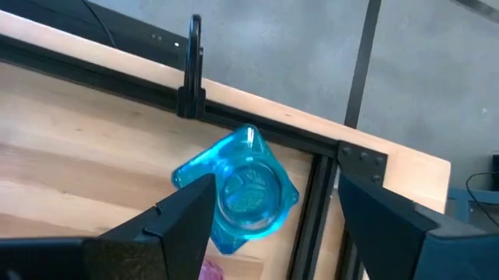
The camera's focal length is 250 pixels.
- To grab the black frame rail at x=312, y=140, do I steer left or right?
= right
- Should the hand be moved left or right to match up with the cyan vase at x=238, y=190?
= left
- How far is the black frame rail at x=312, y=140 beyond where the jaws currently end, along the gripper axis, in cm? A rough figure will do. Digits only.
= 15
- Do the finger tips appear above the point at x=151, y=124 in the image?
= no
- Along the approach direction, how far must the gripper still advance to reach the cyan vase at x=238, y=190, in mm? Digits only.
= 17
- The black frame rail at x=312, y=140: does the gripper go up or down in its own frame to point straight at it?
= down
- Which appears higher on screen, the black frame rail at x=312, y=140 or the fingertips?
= the black frame rail at x=312, y=140
